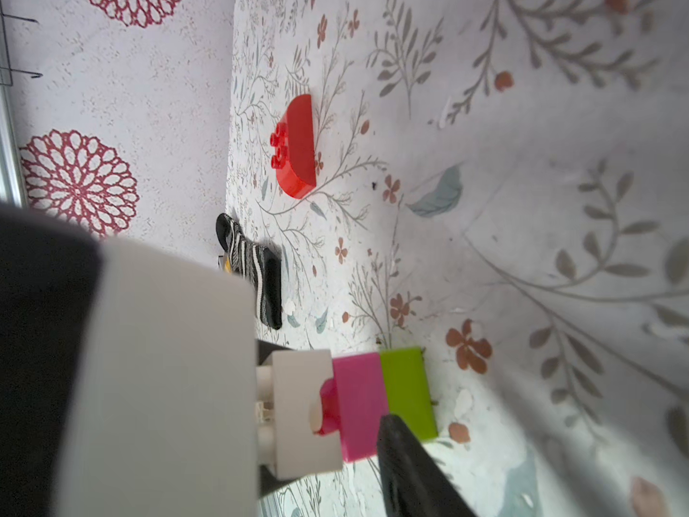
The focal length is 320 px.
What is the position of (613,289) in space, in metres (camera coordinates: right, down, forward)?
(0.059, 0.006, 0.082)

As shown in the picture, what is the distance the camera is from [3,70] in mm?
436

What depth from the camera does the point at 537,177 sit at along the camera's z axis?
0.312 ft

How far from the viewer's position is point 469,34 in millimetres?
112

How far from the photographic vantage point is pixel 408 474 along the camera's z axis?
0.074 m

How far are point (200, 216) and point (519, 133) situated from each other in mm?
697

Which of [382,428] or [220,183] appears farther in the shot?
[220,183]

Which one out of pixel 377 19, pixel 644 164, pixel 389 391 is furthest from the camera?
pixel 377 19

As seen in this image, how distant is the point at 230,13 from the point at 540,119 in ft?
2.173

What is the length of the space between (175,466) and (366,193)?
14.9 centimetres

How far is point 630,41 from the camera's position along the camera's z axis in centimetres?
7.7

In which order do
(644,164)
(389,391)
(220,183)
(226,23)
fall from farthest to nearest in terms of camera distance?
1. (220,183)
2. (226,23)
3. (389,391)
4. (644,164)

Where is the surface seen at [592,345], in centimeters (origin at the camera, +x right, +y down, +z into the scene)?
(5.7, 1.9, 8.5)

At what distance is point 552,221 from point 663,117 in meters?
0.027

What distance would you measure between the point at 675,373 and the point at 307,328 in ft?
0.648

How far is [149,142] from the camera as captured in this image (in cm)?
58.4

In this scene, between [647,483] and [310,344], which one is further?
[310,344]

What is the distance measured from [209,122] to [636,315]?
2.263 ft

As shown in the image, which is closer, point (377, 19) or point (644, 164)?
point (644, 164)

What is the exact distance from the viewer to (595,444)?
0.282 ft

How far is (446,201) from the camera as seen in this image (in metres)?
0.122

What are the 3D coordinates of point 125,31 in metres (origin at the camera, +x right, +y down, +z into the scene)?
(-0.380, -0.368, 0.502)

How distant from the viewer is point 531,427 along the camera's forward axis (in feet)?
0.323
